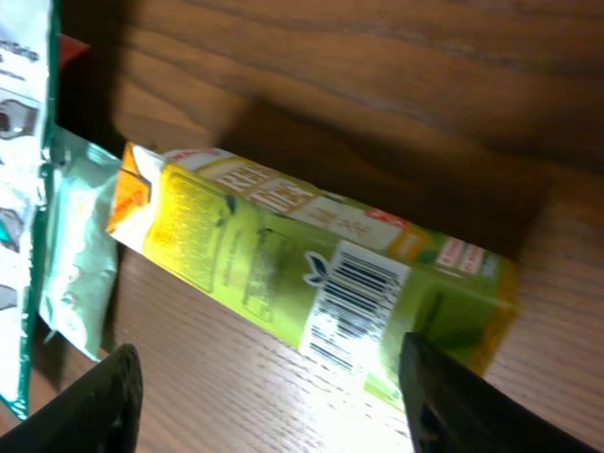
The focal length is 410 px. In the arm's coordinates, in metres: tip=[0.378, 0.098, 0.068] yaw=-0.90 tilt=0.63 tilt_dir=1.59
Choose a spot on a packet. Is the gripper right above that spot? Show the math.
Packet: pixel (335, 274)
Where the gripper would land: (303, 343)
Gap right in the image ≈ 0.008 m
Gap up in the image ≈ 0.020 m
Image right, in the arm's axes = (cos(yaw), sin(yaw)) = (cos(-0.90), sin(-0.90)) = (0.622, -0.783)
Image up, in the arm's axes = (-sin(yaw), cos(yaw)) = (0.783, 0.622)
Move = gap right × image right + gap up × image up = 0.008 × (0.622, -0.783) + 0.020 × (0.783, 0.622) = (0.021, 0.006) m
Target = tip + move = (0.378, 0.098) + (0.021, 0.006) = (0.399, 0.104) m
Length of the move = √(0.021² + 0.006²) = 0.022 m
Lined up (within 0.02 m)? 0.022 ≥ 0.02, so no
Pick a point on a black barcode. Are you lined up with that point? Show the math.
Black barcode: pixel (360, 288)
Where the gripper would land: (303, 343)
Gap right in the image ≈ 0.015 m
Gap up in the image ≈ 0.017 m
Image right, in the arm's axes = (cos(yaw), sin(yaw)) = (cos(-0.90), sin(-0.90)) = (0.622, -0.783)
Image up, in the arm's axes = (-sin(yaw), cos(yaw)) = (0.783, 0.622)
Move = gap right × image right + gap up × image up = 0.015 × (0.622, -0.783) + 0.017 × (0.783, 0.622) = (0.023, -0.001) m
Target = tip + move = (0.378, 0.098) + (0.023, -0.001) = (0.401, 0.097) m
Length of the move = √(0.023² + (-0.001)²) = 0.023 m
Lined up (within 0.02 m)? 0.023 ≥ 0.02, so no
